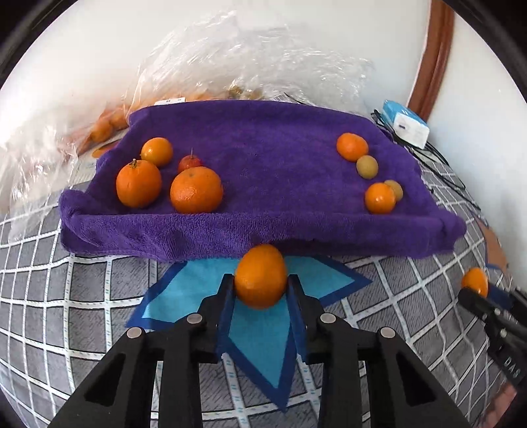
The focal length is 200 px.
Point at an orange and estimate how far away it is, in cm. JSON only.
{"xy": [261, 280], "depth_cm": 10.7}
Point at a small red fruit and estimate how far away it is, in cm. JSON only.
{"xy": [190, 162], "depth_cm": 16.7}
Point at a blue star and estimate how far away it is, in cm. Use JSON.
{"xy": [263, 329], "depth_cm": 11.4}
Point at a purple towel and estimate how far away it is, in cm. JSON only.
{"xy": [263, 158], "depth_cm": 20.5}
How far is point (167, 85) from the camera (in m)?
0.24
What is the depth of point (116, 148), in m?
0.15
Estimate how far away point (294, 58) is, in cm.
25.3
